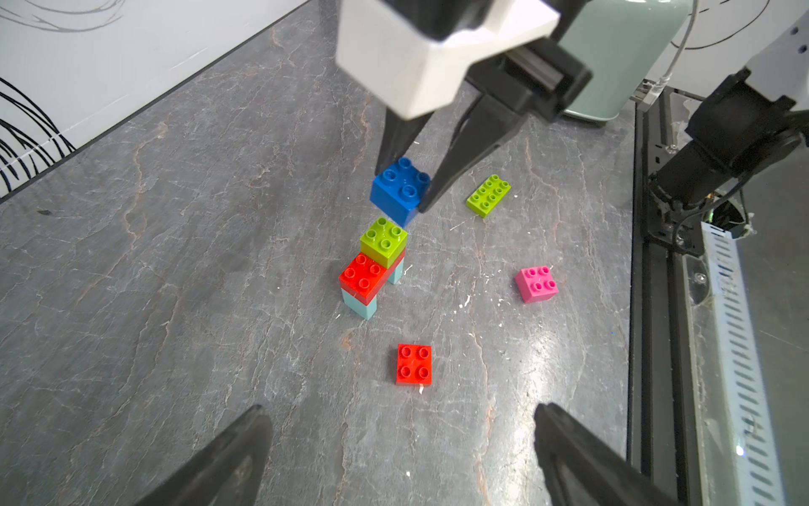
[request] Sweeping left in the camera image, does the gripper travel away from or toward the pink brick near <535, 280>?
[reply] away from
[request] Scanning upward from the bottom edge of the image, which of the long lime brick near <495, 188> or the pink brick near <535, 280> do you hit first?
[reply] the pink brick
[request] Is pulling the blue brick near <400, 185> to the right in the photo a way to move it away from the pink brick near <535, 280>?
[reply] no
[request] Sorting the long lime brick near <495, 188> and the pink brick near <535, 280> by pixel row counted from the top, largest first, which ends up first in the list: the pink brick near <535, 280> or the long lime brick near <495, 188>?
[reply] the pink brick
[request] Is the sign of range_to(the blue brick near <400, 185>) minus range_to(the pink brick near <535, 280>) negative or positive?
[reply] negative
[request] Gripper's trailing side when heading for the long lime brick near <495, 188>, camera view: right or left?
[reply] left
